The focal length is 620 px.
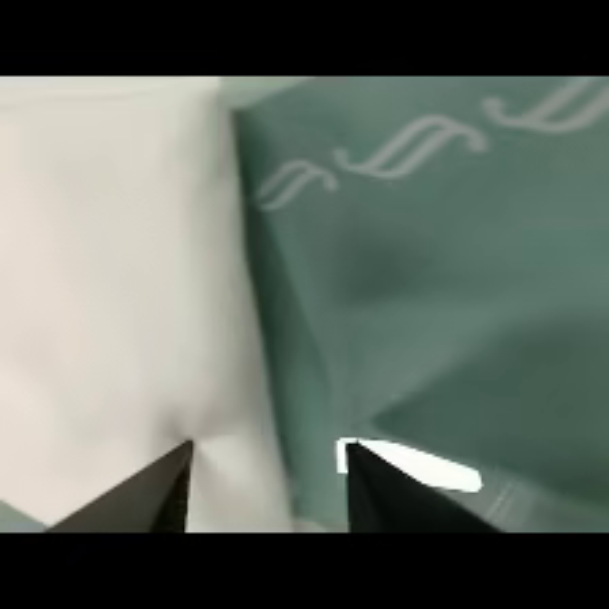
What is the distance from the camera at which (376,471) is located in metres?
0.167

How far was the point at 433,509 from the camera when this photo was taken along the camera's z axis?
14.3 cm

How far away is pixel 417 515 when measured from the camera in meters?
0.141
